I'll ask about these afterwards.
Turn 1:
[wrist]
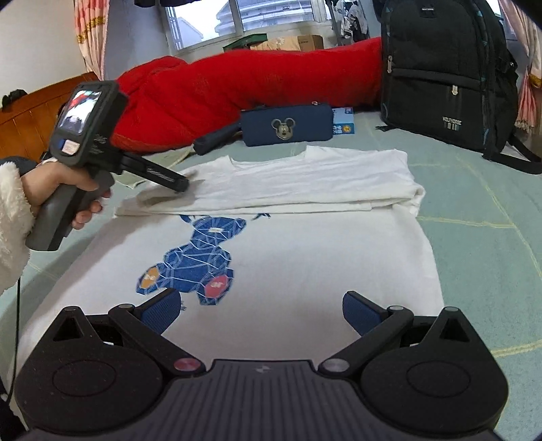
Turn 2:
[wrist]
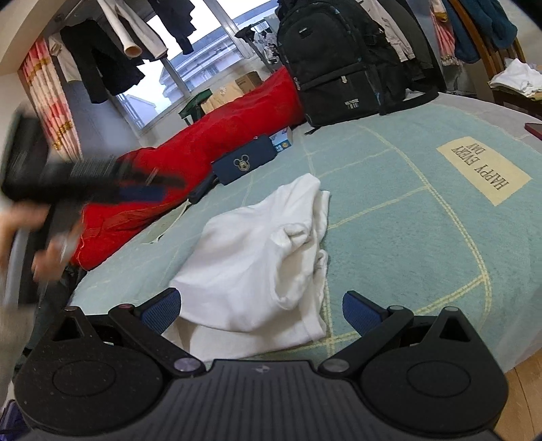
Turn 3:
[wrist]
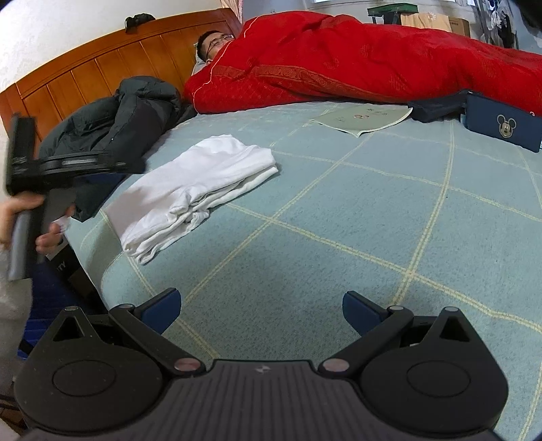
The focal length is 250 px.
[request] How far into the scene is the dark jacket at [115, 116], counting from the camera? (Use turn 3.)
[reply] 0.577m
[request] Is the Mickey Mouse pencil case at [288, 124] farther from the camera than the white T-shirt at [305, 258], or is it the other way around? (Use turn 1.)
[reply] The Mickey Mouse pencil case
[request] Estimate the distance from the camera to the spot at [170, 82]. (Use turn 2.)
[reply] 2.296m
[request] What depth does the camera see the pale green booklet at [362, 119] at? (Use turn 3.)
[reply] 0.476m
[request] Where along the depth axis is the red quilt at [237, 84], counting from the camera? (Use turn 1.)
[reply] 0.595m
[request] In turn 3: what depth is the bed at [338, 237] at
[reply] 0.238m
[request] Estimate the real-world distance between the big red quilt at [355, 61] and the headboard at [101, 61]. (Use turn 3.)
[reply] 1.020m
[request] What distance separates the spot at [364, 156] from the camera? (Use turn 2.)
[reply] 0.407m
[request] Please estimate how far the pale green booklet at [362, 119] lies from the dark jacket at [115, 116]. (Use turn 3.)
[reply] 0.652m
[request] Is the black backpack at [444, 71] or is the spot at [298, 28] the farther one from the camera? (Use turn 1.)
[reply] The spot at [298, 28]
